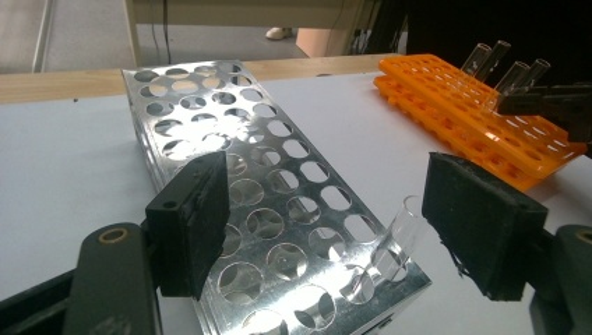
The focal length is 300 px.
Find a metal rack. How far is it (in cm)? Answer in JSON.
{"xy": [231, 140], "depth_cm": 19.9}
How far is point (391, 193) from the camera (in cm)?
30.0
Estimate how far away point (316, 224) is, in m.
0.163
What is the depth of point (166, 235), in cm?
6.8
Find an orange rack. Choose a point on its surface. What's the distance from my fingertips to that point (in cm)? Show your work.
Where the fingertips would meet: pixel (322, 173), depth ≈ 11.2 cm
Orange rack: pixel (461, 110), depth ≈ 35.3 cm
Ahead = object depth − fingertip depth = 35.3 − 11.2 = 24.1 cm
Right of the fingertips ≈ 18.4 cm
Down from the fingertips ≈ -6.8 cm
Straight-line distance = √(ahead² + right² + down²) = √(24.1² + 18.4² + (-6.8)²) = 31.1 cm
